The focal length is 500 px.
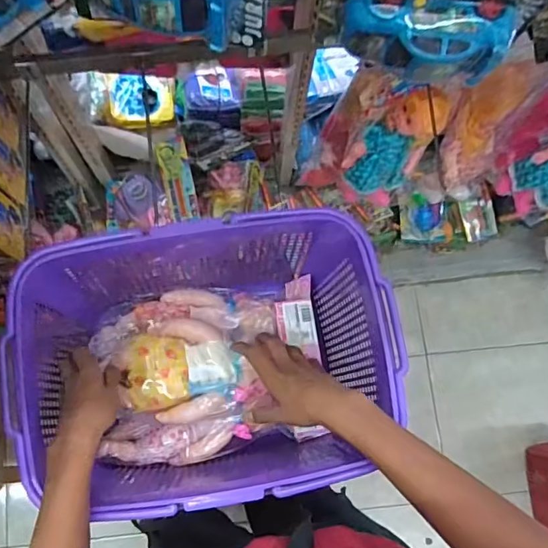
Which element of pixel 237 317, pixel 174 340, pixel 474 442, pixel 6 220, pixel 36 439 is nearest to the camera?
pixel 36 439

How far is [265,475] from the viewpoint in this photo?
62.9 centimetres

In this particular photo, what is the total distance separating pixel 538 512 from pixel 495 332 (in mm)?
493

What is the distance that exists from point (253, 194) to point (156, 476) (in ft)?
2.429

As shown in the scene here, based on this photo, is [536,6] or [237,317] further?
[237,317]

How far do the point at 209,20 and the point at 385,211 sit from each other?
3.011 ft

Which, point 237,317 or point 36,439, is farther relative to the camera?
point 237,317

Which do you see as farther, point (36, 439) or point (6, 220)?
point (6, 220)

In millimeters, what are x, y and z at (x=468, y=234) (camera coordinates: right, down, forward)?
(493, -88, 1338)

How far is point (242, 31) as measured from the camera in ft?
1.739

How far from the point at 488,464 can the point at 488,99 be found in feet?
3.226

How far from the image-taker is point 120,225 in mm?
1254

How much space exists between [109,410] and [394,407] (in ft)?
0.980

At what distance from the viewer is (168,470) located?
620mm

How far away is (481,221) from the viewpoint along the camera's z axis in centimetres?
133.8

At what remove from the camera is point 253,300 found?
0.703 m

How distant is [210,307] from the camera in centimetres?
68.9

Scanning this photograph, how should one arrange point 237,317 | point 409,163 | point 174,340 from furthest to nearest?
point 409,163
point 237,317
point 174,340

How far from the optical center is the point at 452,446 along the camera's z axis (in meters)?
1.394

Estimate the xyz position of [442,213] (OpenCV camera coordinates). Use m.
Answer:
(0.435, -0.146, 1.370)

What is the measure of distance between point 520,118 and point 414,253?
529 mm

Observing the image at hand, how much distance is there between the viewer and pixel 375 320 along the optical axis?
0.541m

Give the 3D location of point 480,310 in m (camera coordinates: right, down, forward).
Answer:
(0.631, 0.129, 1.588)
